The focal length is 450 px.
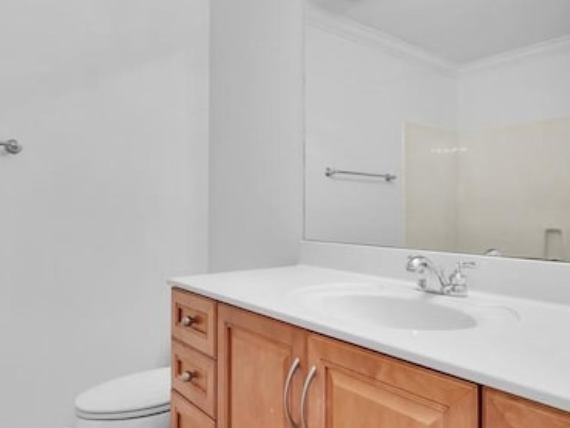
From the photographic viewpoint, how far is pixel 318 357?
2.89ft

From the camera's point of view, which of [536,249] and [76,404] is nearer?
[536,249]

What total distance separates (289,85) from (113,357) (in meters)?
1.48

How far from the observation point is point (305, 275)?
154cm

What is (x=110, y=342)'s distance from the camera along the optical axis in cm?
214

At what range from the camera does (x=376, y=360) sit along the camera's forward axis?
0.76 metres

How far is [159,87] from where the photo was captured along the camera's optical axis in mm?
2283

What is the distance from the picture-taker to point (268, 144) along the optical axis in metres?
2.00

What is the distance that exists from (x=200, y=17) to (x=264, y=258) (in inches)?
52.9

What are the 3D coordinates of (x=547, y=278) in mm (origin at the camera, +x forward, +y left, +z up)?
(1028, -636, -157)

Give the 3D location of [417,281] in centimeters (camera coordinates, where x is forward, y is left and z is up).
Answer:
(127, -39, -20)

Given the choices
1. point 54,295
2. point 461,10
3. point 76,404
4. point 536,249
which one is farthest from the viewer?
point 54,295

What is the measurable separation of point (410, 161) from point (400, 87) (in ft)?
0.84

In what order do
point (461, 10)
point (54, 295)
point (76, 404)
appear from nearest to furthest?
point (461, 10) → point (76, 404) → point (54, 295)

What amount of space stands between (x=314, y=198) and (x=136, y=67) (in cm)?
114

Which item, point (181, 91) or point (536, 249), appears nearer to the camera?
point (536, 249)

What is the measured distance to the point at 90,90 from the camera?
210cm

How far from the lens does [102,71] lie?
2122 millimetres

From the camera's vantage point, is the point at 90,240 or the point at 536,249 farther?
the point at 90,240

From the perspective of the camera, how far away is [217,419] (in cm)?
119

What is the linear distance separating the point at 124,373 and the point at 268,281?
118 cm

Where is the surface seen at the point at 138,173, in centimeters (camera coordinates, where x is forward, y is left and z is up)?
(222, 70, 19)

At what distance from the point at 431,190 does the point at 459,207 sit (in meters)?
0.12
